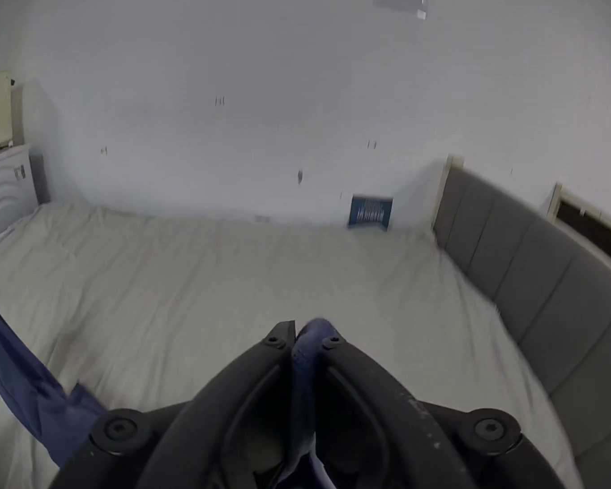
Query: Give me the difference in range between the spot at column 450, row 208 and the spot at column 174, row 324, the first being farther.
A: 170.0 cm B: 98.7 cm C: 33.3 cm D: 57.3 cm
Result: C: 33.3 cm
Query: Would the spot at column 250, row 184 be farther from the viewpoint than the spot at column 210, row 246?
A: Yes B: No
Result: A: Yes
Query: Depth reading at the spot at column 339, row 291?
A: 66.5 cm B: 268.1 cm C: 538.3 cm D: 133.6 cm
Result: A: 66.5 cm
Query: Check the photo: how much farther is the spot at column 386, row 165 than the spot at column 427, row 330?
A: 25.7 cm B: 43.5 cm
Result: B: 43.5 cm
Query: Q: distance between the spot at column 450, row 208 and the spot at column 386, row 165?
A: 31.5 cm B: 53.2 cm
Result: A: 31.5 cm
